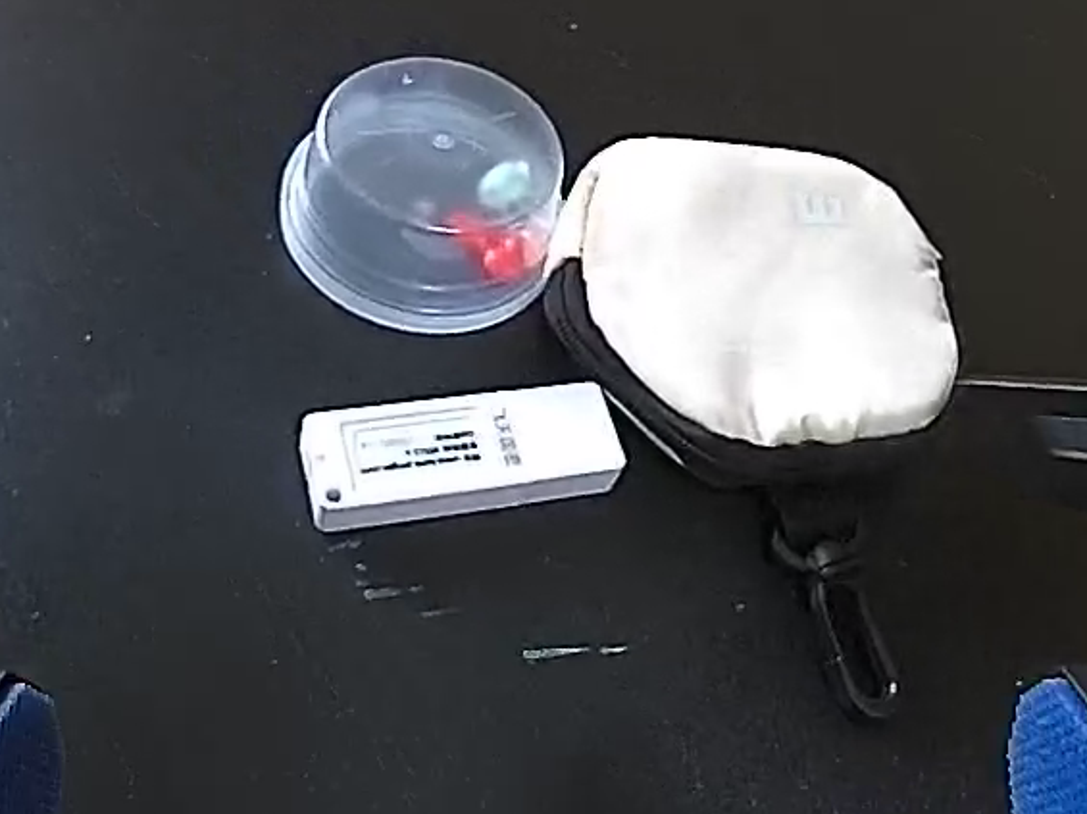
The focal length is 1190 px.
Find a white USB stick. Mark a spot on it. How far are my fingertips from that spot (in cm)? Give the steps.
Where the fingertips would meet: pixel (533, 677), depth ≈ 13.1 cm
White USB stick: pixel (497, 445), depth ≈ 21.1 cm
Ahead = object depth - fingertip depth = 21.1 - 13.1 = 8.0 cm
Right of the fingertips ≈ -0.7 cm
Down from the fingertips ≈ -2.1 cm
Total distance = √(ahead² + right² + down²) = √(8.0² + (-0.7)² + (-2.1)²) = 8.3 cm
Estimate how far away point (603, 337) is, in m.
0.22
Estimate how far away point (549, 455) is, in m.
0.21
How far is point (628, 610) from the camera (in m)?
0.21
